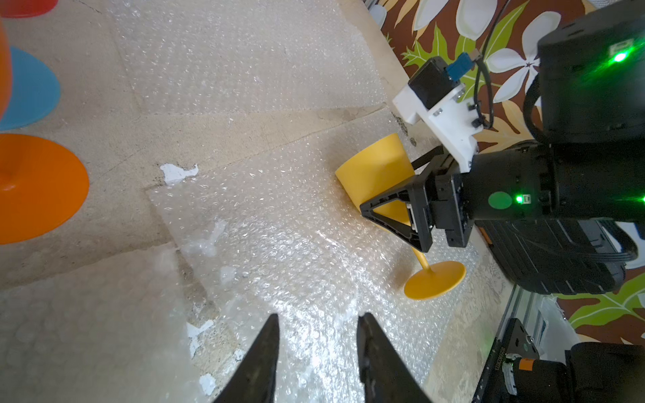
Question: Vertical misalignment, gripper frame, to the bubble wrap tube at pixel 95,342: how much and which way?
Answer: 54mm down

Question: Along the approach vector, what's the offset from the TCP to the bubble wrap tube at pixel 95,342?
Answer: roughly 28mm

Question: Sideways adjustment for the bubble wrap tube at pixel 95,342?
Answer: 145mm left

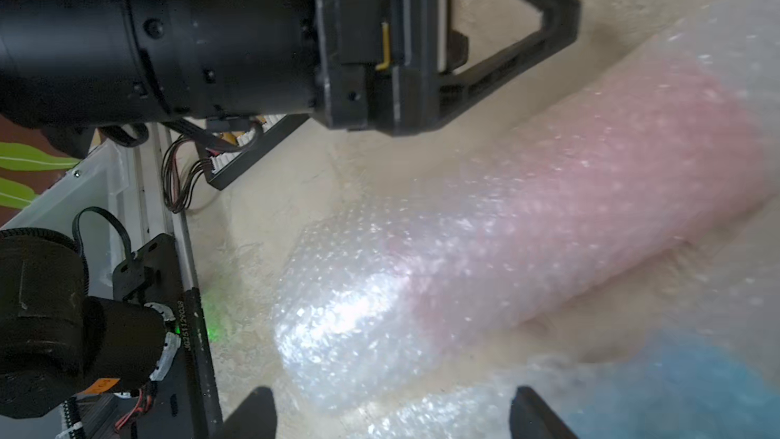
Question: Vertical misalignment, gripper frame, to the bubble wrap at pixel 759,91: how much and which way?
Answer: 62mm up

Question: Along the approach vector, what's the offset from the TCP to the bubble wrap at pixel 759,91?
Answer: roughly 88mm

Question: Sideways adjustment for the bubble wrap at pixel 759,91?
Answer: 150mm right

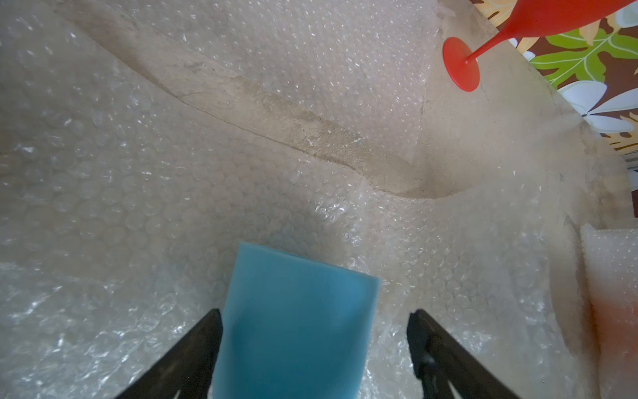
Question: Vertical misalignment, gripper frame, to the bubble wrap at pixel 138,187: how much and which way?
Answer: 30mm up

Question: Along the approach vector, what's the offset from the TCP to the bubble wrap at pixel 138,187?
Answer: roughly 65mm

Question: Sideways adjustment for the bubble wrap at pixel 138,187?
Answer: 112mm left

